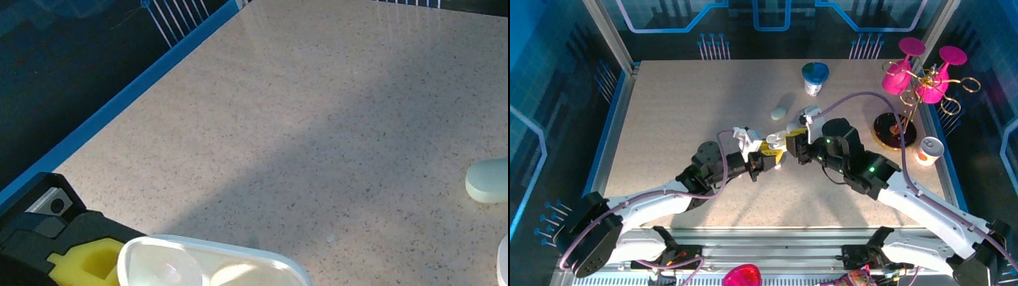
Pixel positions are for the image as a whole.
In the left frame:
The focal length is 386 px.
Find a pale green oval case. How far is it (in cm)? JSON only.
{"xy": [500, 180], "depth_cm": 36.2}
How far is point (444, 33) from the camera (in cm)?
55.6
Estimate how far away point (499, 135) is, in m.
0.423
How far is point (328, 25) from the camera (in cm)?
65.1
